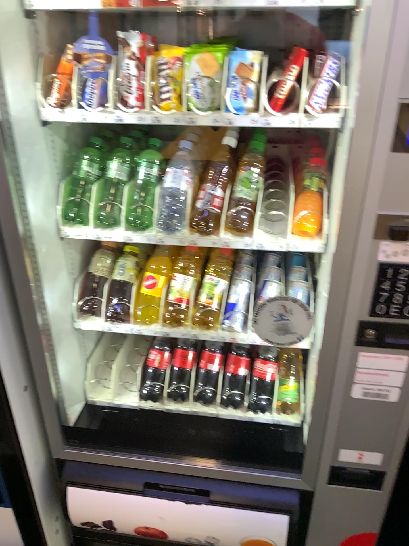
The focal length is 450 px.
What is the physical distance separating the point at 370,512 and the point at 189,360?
60 cm

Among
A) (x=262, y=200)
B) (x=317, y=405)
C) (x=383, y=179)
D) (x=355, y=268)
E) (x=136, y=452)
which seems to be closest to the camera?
(x=383, y=179)

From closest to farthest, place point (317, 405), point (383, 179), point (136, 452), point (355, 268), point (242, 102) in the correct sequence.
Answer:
point (383, 179), point (355, 268), point (242, 102), point (317, 405), point (136, 452)

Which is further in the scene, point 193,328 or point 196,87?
point 193,328

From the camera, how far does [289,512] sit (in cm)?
112

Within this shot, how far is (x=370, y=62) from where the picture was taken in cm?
71

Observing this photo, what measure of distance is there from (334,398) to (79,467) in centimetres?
71

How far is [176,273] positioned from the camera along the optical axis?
4.06 ft

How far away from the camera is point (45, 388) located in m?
1.13

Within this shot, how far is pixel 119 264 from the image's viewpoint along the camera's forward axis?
4.13 ft

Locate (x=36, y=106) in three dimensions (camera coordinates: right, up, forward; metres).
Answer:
(-0.36, 0.35, 0.98)

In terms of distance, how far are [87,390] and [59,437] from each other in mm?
157

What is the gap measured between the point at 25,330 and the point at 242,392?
0.66 metres

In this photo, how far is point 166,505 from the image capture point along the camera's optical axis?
1.16m

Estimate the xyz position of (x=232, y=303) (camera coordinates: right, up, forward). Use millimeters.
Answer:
(76, -95, 1202)

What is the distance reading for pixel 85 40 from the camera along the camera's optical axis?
980mm

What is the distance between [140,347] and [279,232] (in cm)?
61

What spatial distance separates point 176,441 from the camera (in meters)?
1.23

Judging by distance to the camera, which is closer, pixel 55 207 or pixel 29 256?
pixel 29 256

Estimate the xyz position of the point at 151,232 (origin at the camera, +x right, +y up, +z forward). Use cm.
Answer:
(-13, 9, 112)

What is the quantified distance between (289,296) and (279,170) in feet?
1.86

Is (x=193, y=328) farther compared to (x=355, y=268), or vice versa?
(x=193, y=328)

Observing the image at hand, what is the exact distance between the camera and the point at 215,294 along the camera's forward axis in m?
1.20
